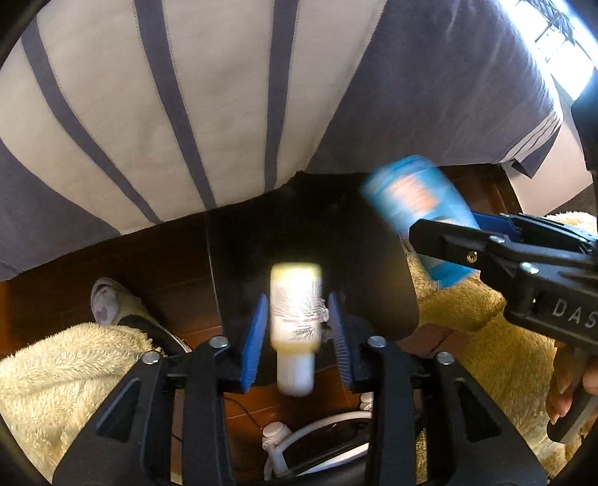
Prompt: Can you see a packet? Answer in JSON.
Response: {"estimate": true}

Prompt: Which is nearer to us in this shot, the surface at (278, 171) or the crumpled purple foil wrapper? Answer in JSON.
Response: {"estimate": null}

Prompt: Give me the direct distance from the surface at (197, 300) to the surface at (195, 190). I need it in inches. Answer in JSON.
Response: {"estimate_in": 10.8}

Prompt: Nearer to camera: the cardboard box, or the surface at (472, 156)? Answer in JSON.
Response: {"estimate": null}

